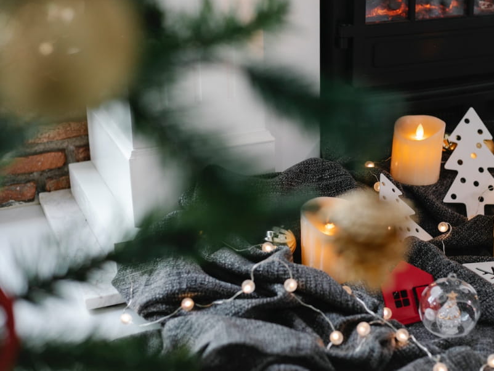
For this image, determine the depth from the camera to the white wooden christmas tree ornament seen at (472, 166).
1.57 m.
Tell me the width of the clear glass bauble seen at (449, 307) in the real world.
0.07 m.
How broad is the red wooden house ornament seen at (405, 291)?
0.05 m.
